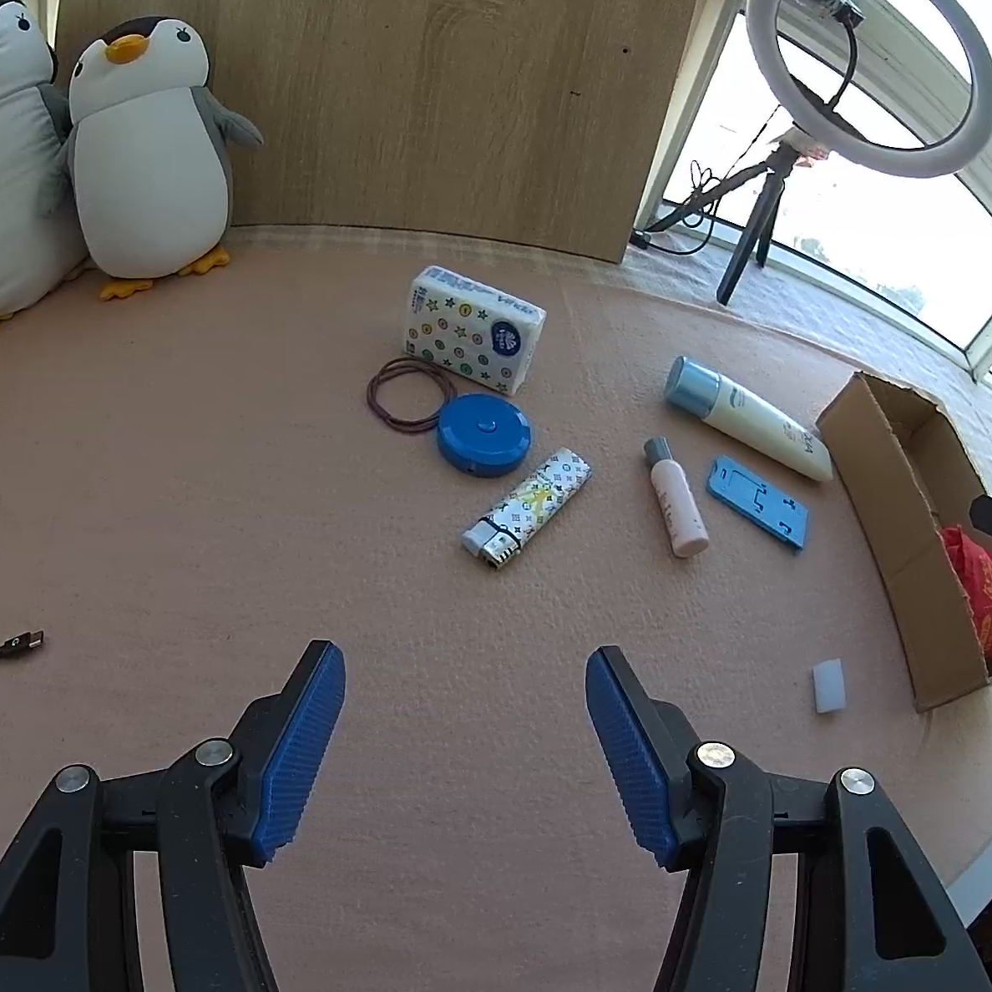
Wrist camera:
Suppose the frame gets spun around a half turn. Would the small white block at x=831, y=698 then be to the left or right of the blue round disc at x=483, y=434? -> left
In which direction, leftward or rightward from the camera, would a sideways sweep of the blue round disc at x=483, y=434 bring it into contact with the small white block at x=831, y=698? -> rightward
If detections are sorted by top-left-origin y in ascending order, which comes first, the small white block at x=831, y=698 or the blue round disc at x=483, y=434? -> the blue round disc
